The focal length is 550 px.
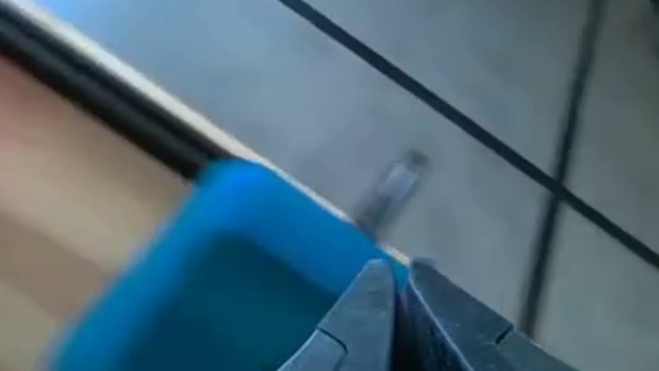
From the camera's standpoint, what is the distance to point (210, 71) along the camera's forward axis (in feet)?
5.006

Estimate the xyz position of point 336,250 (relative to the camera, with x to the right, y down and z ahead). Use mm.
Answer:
(4, 32, 266)

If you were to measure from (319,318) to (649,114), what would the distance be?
2.639 metres

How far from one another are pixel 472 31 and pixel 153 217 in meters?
2.105

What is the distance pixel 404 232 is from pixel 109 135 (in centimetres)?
124.3

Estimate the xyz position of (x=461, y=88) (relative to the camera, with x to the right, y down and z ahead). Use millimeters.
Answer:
(480, -351, 1953)

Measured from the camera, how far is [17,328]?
23.8 cm

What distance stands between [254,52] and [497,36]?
3.709ft

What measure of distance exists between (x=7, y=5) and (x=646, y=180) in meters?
2.353

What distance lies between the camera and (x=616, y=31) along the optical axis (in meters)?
2.769

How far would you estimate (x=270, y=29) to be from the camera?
67.41 inches

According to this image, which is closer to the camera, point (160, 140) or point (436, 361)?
point (436, 361)

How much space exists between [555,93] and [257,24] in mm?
1258

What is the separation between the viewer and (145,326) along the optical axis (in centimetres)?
25.5

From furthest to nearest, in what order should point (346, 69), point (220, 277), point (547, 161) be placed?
point (547, 161) > point (346, 69) > point (220, 277)

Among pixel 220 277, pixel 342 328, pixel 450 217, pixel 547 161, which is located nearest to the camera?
pixel 342 328

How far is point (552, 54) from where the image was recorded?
235.6cm

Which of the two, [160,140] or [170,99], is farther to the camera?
[170,99]

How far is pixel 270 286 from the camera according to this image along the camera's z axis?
29.0 cm

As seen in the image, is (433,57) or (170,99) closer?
(170,99)

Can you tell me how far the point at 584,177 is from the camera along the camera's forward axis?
6.482 feet

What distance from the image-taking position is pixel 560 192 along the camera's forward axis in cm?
187.0

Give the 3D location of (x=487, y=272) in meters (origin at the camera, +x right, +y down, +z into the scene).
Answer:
(0.452, 0.249, 1.536)
